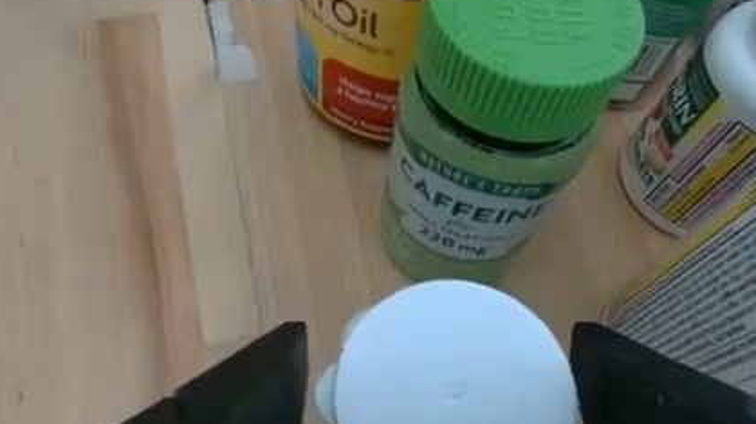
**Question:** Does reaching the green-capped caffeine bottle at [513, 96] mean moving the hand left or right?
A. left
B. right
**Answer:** B.

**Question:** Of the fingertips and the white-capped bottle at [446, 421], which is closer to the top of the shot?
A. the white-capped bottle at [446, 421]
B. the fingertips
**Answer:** B.

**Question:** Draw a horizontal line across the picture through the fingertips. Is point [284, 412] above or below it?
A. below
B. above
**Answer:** A.

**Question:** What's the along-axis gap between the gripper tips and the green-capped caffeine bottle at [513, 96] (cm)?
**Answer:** 2.1 cm.

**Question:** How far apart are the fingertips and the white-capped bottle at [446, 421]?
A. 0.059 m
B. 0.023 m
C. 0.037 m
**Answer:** B.

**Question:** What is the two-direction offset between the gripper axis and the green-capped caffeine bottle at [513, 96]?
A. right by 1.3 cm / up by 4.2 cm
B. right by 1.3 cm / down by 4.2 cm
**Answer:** A.

